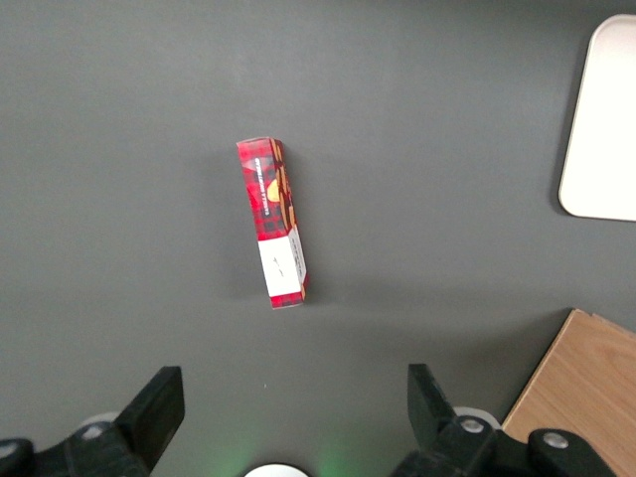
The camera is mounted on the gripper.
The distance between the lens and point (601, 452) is 19.0 inches.
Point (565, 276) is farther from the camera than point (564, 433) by 19.6 inches.
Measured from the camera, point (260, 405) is 25.5 inches away.
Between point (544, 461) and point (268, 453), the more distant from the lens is point (268, 453).
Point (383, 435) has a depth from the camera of 25.9 inches.
